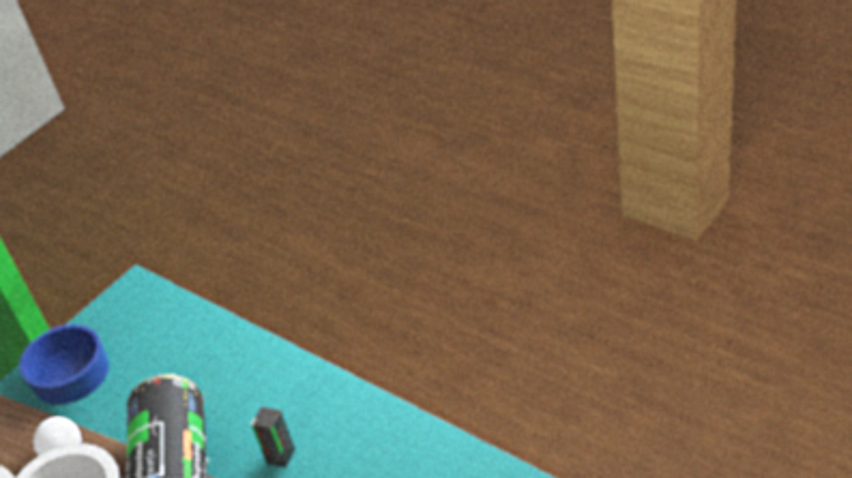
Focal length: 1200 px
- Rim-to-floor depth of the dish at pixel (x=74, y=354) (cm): 2.5 cm
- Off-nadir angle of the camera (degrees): 48°
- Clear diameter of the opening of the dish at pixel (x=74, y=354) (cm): 7.1 cm
